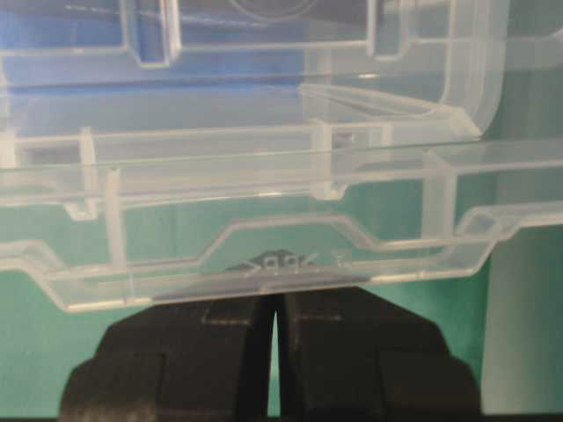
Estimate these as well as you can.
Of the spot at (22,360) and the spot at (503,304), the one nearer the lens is the spot at (22,360).
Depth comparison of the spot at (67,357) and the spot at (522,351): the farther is the spot at (522,351).
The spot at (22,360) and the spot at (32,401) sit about 2.8cm from each other.
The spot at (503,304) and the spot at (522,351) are 3.9cm apart.
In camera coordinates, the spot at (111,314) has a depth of 34.8cm.
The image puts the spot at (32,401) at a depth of 34.9cm.
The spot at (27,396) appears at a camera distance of 34.8cm.
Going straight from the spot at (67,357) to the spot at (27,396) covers 3.4cm.
